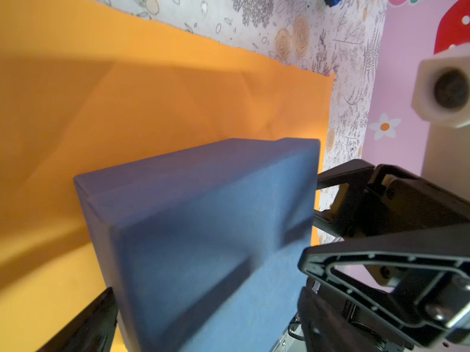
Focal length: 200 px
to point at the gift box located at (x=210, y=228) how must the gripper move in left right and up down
0.1 centimeters right and 3.8 centimeters up to line up with the gift box located at (x=210, y=228).
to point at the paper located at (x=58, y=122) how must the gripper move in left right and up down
7.3 centimeters left and 7.0 centimeters up to line up with the paper located at (x=58, y=122).
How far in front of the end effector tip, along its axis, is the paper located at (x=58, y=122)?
I'd say 3.9 centimeters.
